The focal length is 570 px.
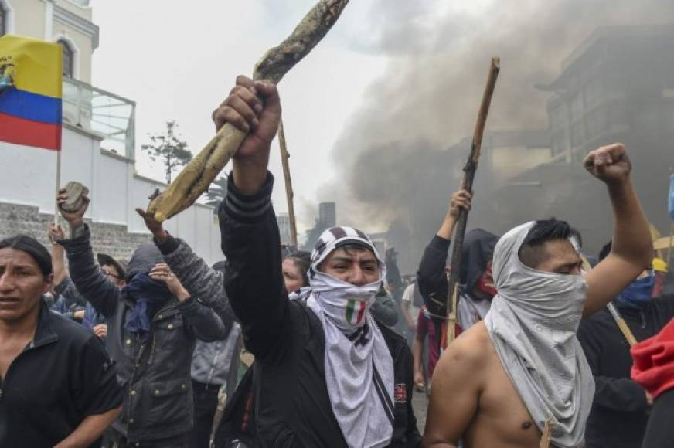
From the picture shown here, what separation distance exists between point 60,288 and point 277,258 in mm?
4556

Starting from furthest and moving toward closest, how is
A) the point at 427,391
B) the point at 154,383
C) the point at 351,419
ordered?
the point at 427,391 > the point at 154,383 > the point at 351,419

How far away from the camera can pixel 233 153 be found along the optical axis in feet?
4.08

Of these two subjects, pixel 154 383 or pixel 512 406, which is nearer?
pixel 512 406

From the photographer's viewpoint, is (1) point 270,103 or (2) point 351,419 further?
(2) point 351,419

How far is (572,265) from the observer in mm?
2064

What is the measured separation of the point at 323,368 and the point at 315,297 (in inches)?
10.6

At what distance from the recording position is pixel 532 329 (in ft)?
6.46

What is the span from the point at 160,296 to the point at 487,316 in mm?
2089

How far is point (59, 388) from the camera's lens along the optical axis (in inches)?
86.7

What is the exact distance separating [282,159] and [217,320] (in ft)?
4.73

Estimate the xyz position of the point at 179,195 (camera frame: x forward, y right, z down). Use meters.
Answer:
(1.15, -0.32, -0.06)

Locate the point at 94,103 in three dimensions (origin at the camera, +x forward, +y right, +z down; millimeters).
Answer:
(15227, -6441, -3215)

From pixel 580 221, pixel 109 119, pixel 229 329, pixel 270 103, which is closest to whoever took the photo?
pixel 270 103

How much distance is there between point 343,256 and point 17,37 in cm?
434

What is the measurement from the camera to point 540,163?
24844 mm

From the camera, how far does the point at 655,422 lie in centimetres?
102

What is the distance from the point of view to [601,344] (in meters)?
2.66

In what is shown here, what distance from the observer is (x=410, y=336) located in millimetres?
9711

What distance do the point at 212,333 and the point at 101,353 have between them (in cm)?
97

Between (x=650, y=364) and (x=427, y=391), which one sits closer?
(x=650, y=364)

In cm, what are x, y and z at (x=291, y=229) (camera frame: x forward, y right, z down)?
(443, -36, 4)

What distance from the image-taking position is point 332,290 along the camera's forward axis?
1862 millimetres
